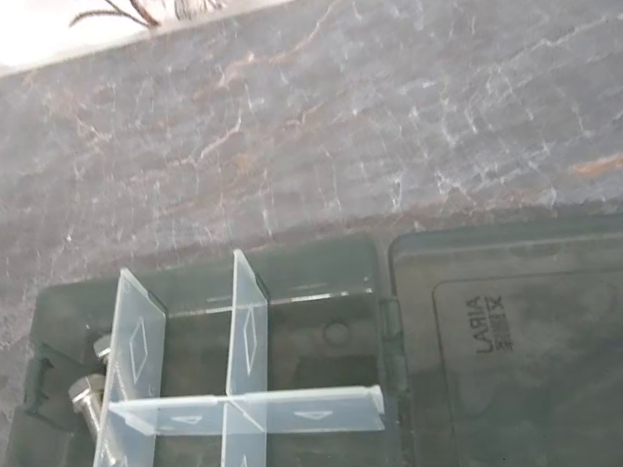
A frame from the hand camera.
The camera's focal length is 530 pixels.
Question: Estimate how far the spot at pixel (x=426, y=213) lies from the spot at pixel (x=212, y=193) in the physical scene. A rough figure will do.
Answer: 0.13 meters

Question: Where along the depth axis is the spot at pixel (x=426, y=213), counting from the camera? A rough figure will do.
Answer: 0.32 meters

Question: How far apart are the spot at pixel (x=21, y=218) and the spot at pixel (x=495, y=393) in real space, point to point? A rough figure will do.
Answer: 0.35 meters

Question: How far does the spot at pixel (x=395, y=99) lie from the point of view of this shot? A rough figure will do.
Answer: 0.36 meters

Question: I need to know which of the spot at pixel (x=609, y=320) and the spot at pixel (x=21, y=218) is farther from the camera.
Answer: the spot at pixel (x=21, y=218)

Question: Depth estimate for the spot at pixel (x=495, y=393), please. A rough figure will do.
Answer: 0.26 meters

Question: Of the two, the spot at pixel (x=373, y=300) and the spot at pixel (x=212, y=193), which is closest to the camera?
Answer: the spot at pixel (x=373, y=300)

